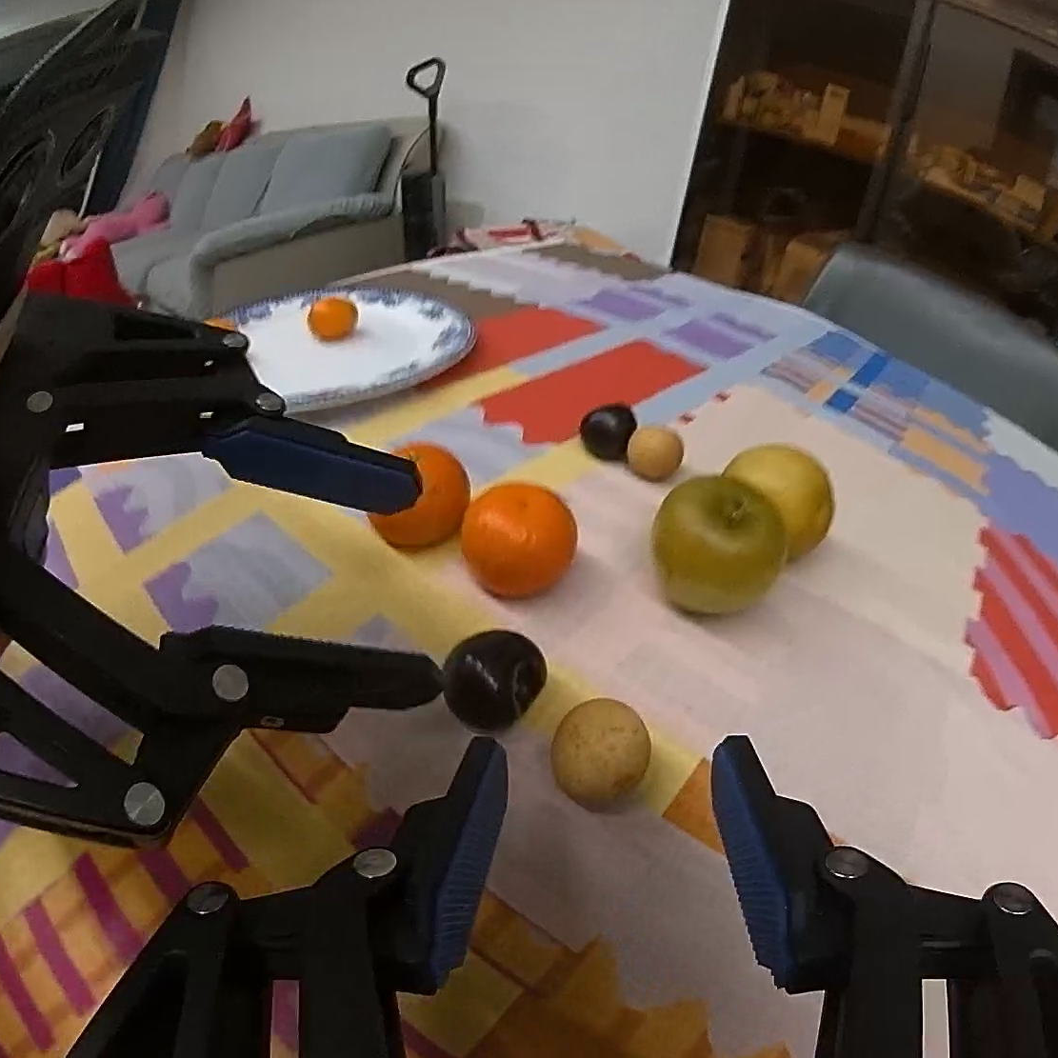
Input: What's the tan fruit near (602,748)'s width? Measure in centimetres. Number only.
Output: 2.7
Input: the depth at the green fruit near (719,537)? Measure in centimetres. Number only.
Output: 18.7
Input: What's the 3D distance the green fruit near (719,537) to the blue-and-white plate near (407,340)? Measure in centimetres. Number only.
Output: 27.8
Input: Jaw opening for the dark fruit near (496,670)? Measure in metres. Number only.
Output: 0.030
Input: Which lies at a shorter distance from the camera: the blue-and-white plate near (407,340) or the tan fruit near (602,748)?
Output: tan fruit
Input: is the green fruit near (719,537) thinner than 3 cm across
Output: no
